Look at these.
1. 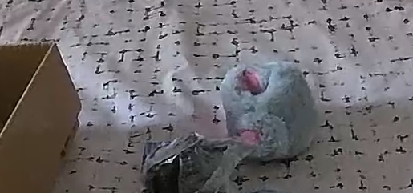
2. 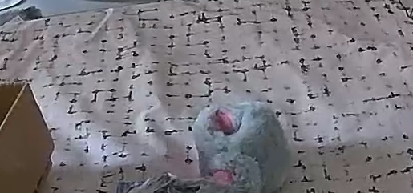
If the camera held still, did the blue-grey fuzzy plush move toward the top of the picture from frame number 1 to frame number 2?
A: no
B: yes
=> A: no
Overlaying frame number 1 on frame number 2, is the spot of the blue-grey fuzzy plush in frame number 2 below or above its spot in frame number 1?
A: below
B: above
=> A: below
